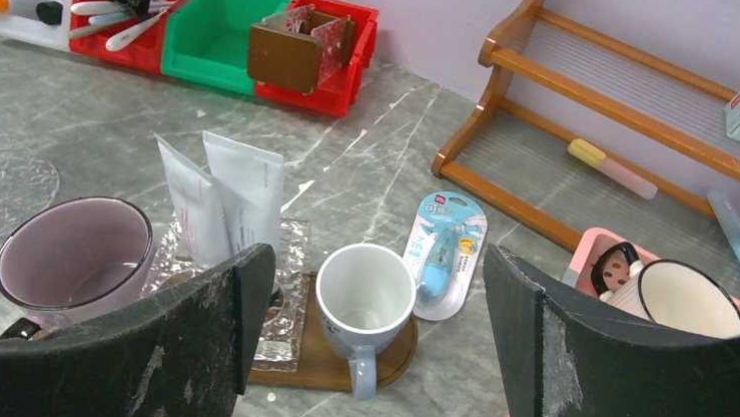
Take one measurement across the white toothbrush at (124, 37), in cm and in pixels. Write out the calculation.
Physical span ≈ 7.5 cm
Endpoints: (106, 48), (158, 20)
Span in the image = √((158 - 106)² + (48 - 20)²) = 59 px
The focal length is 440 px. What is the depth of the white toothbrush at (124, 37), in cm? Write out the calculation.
Depth = focal length · physical span / span in the image = 440 · 7.5 / 59 = 55.9 cm
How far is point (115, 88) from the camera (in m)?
0.55
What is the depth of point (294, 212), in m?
0.47
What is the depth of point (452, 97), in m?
0.64
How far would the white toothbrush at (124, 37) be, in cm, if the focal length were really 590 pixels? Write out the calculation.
Depth = focal length · physical span / span in the image = 590 · 7.5 / 59 = 75.0 cm
